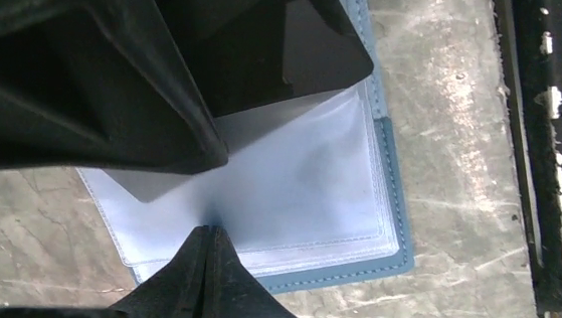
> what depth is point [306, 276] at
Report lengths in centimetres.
16.3 cm
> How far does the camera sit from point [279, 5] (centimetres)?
11.3 cm
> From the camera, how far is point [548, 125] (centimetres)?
14.6 cm
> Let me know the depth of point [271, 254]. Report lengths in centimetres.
15.8 cm
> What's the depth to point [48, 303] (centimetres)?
17.1 cm
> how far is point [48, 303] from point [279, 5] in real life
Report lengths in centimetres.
15.1 cm
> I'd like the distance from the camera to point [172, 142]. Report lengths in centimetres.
10.1 cm
